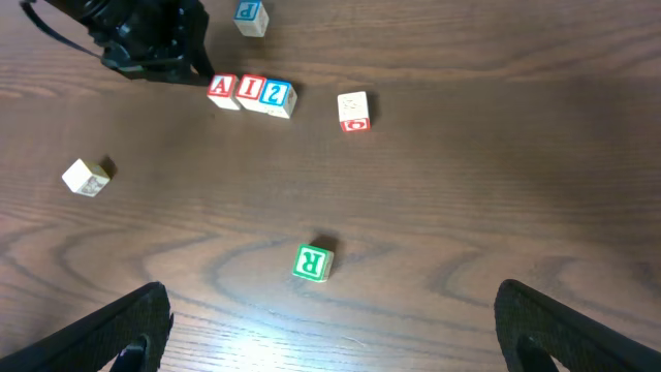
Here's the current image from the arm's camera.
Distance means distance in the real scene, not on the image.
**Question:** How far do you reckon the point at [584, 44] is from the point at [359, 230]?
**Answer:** My estimate is 0.303 m.

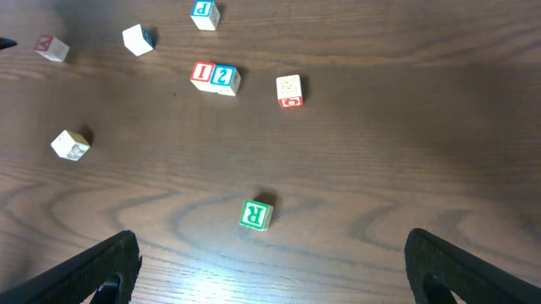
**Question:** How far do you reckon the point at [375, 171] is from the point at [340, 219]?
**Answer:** My estimate is 0.073 m.

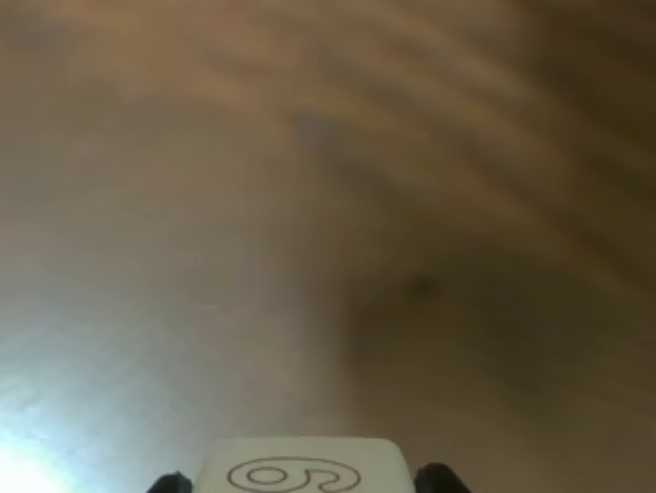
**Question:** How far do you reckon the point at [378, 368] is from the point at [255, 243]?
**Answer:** My estimate is 0.044 m.

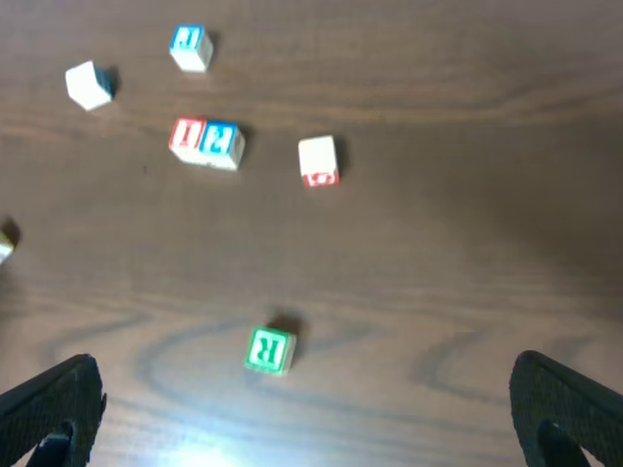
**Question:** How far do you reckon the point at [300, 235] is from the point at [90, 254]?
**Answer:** My estimate is 0.204 m.

